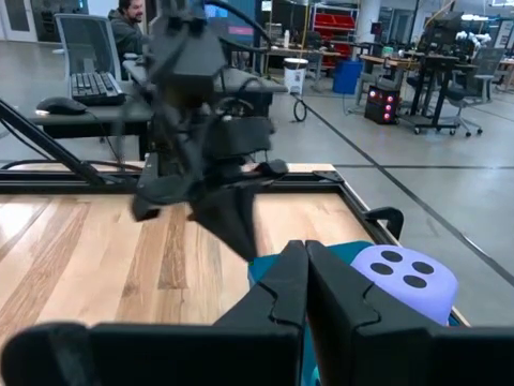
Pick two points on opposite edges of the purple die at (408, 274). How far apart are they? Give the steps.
Real size ~ 7.8 cm
Endpoints: (364, 249), (453, 301)
Size in the image = sqrt((453 - 364)**2 + (301 - 249)**2) = 103 px
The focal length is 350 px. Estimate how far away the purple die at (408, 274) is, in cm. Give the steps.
Depth = focal length * real size / size in the image = 350 * 7.8 / 103 = 26.5 cm
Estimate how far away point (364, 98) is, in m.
5.760
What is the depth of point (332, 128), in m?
4.507
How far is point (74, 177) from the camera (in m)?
0.706
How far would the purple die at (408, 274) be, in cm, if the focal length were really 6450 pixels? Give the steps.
Depth = focal length * real size / size in the image = 6450 * 7.8 / 103 = 488.4 cm
